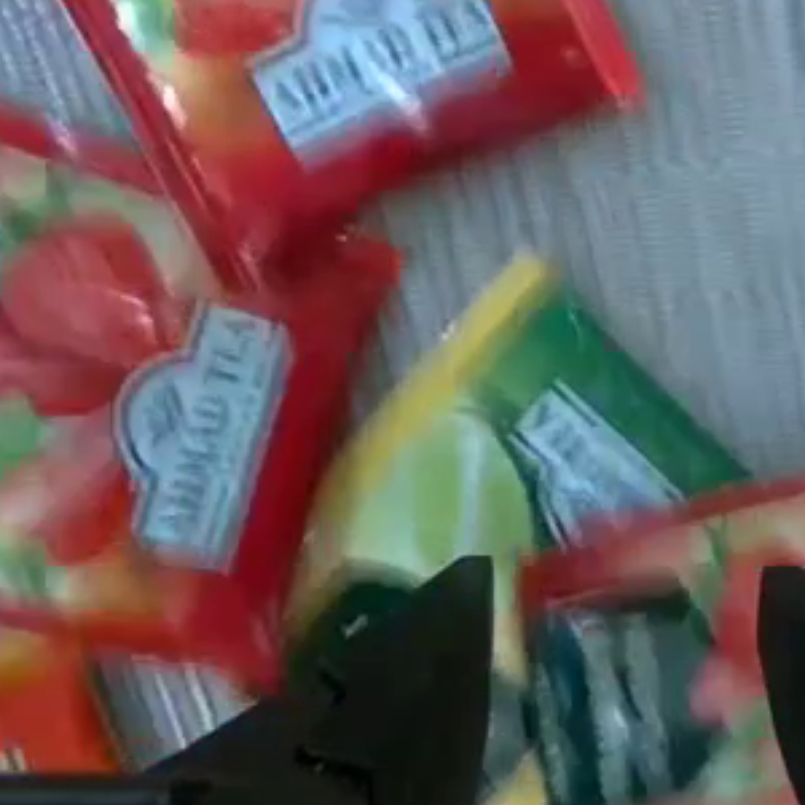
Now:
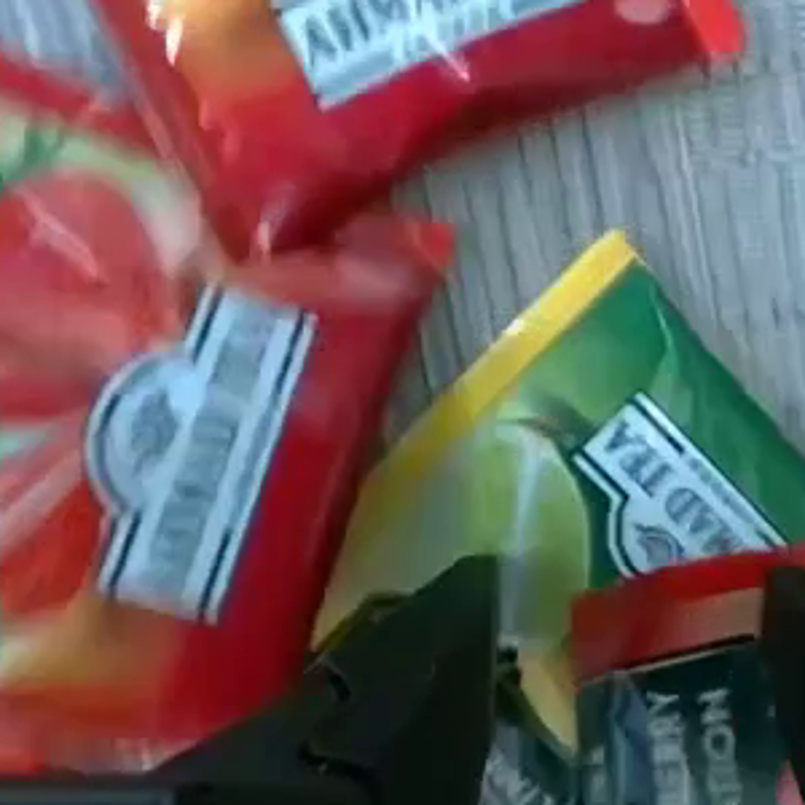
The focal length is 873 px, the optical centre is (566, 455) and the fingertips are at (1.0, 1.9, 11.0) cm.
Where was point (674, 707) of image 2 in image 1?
[600, 625]
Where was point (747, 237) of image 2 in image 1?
[648, 238]
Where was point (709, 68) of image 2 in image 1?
[615, 107]
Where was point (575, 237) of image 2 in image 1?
[506, 246]
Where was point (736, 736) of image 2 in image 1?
[653, 650]
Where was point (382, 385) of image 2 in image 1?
[347, 373]
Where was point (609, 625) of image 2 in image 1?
[552, 579]
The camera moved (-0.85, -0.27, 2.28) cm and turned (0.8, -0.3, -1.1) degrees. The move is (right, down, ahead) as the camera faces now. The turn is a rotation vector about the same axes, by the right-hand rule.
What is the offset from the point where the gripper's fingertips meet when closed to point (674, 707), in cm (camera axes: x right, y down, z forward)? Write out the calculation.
In image 1: (600, 625)
Lens distortion: small
With the camera's turn undone = (600, 625) rotated by (-0.8, 0.3, 1.1) degrees = (601, 638)
Disparity in x = 601 - 674 = -73 px
Pixels from centre = 601 - 566 = 35 px
Depth = (focal length * move right - pixels from centre * move ahead) / disparity = (873 * (-0.85) - 35 * 2.28) / (-73) = (-742.05 - 79.8) / (-73) = -821.85 / (-73) = 11.3 cm
Right of the camera = (x - centre x) * depth / focal length = (674 - 566) * 11.3 / 873 = 1.4 cm
Down from the camera = (y - centre y) * depth / focal length = (707 - 455) * 11.3 / 873 = 3.3 cm
From the fingertips = (right, down, depth) - fingertips = (1.4, 3.3, 11.3) - (1.0, 1.9, 11.0) = (0.4, 1.4, 0.3) cm
Between the fingers? maybe
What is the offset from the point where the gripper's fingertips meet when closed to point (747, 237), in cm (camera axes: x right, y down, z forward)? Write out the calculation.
In image 1: (648, 238)
Lens distortion: small
With the camera's turn undone = (648, 238) rotated by (-0.8, 0.3, 1.1) degrees = (656, 252)
Disparity in x = 656 - 747 = -91 px
Pixels from centre = 656 - 566 = 90 px
Depth = (focal length * move right - pixels from centre * move ahead) / disparity = (873 * (-0.85) - 90 * 2.28) / (-91) = (-742.05 - 205.2) / (-91) = -947.25 / (-91) = 10.4 cm
Right of the camera = (x - centre x) * depth / focal length = (747 - 566) * 10.4 / 873 = 2.2 cm
Down from the camera = (y - centre y) * depth / focal length = (237 - 455) * 10.4 / 873 = -2.6 cm
From the fingertips = (right, down, depth) - fingertips = (2.2, -2.6, 10.4) - (1.0, 1.9, 11.0) = (1.2, -4.5, -0.6) cm
Between the fingers? no
